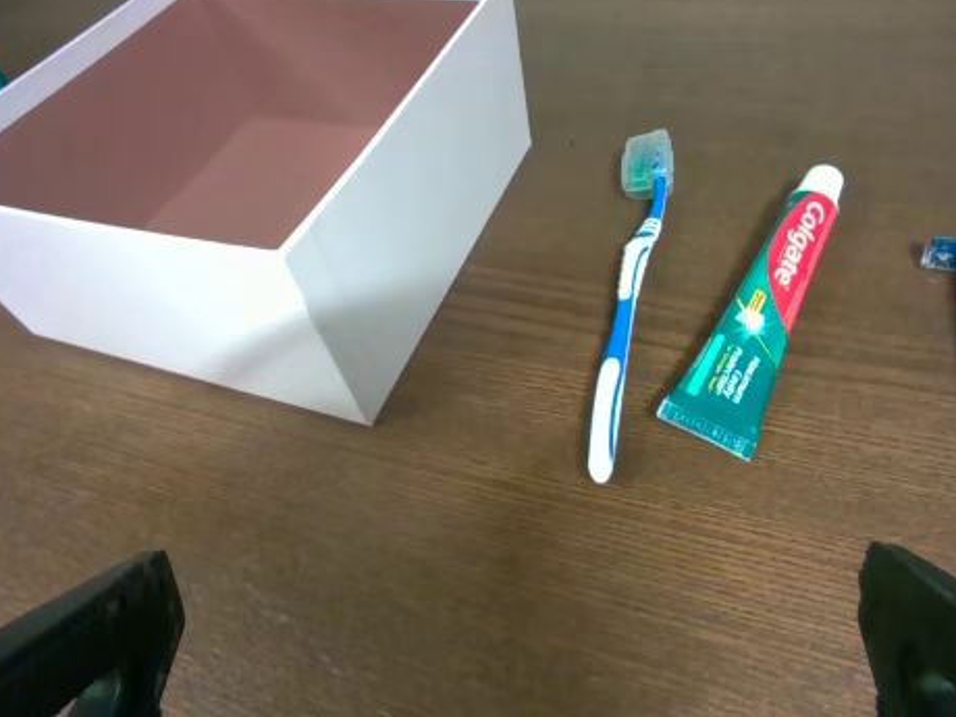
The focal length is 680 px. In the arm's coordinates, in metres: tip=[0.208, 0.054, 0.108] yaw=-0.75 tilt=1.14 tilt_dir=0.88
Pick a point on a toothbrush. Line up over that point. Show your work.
Toothbrush: at (649, 156)
Going straight down, the gripper lands: below the picture
Offset right in the picture ≈ 0.056 m
Offset up in the picture ≈ 0.245 m
Picture right, in the arm's axes = (cos(yaw), sin(yaw)) = (cos(-0.75), sin(-0.75)) = (0.732, -0.682)
Picture up, in the arm's axes = (-sin(yaw), cos(yaw)) = (0.682, 0.732)
Move = offset right · picture right + offset up · picture up = 0.056 · (0.732, -0.682) + 0.245 · (0.682, 0.732) = (0.208, 0.141) m
Goal = tip + move = (0.208, 0.054) + (0.208, 0.141) = (0.416, 0.195) m
Distance to move = √(0.208² + 0.141²) = 0.251 m
Lined up before moving (within 0.02 m)? 0.251 ≥ 0.02, so no
